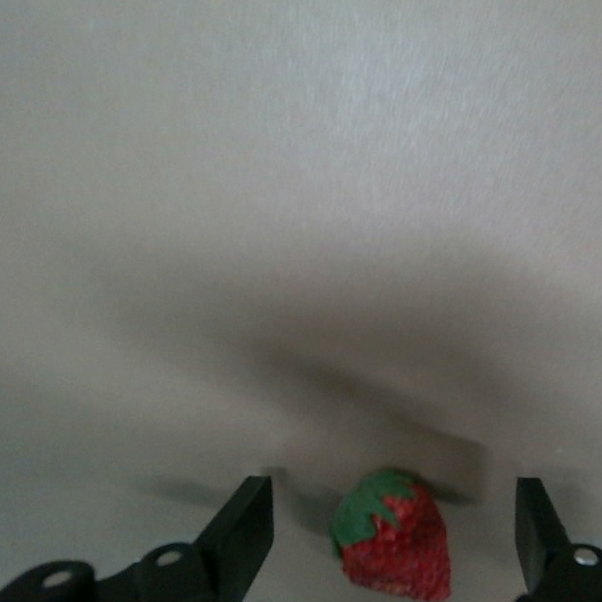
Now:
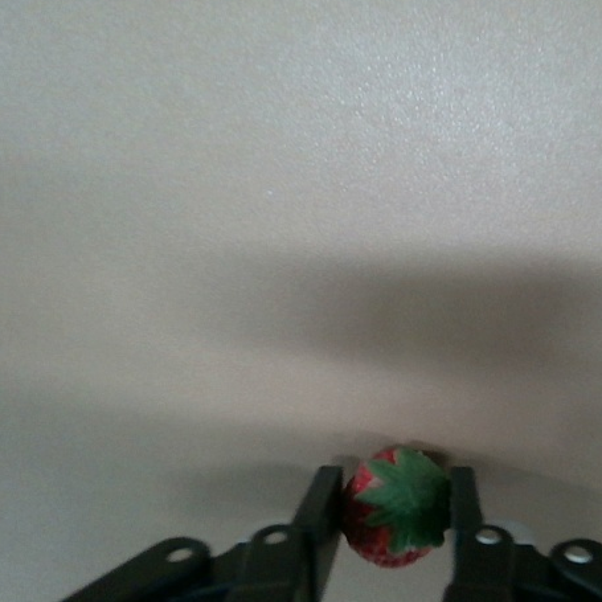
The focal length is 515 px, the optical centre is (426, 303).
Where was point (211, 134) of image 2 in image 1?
out of view
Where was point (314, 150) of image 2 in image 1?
[153, 0]
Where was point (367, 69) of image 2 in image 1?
out of view
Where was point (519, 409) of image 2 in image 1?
[302, 338]
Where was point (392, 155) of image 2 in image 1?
[237, 35]
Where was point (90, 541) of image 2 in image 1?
out of view
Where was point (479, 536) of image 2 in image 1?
on the gripper
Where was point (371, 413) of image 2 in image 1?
[145, 302]
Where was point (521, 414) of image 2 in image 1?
[303, 344]
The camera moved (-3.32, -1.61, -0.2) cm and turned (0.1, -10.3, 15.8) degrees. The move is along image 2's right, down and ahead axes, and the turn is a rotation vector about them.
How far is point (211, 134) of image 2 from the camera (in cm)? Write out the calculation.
Same point in image 1: out of view, so can't triangulate
Depth by eye ~ 15.0 cm
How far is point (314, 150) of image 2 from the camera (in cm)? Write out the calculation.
Same point in image 1: (153, 0)
Lens distortion: small
Corrected for the turn = (153, 0) rotated by (-0.1, 10.3, -15.8) degrees = (198, 93)
Parallax in x = 198 - 314 = -116 px
Pixels from centre = 198 - 426 = -228 px
Depth = (focal length * move right - pixels from centre * move ahead) / parallax = (515 * (-3.32) - (-228) * (-0.2)) / (-116) = (-1709.8 - 45.6) / (-116) = -1755.4 / (-116) = 15.1 cm
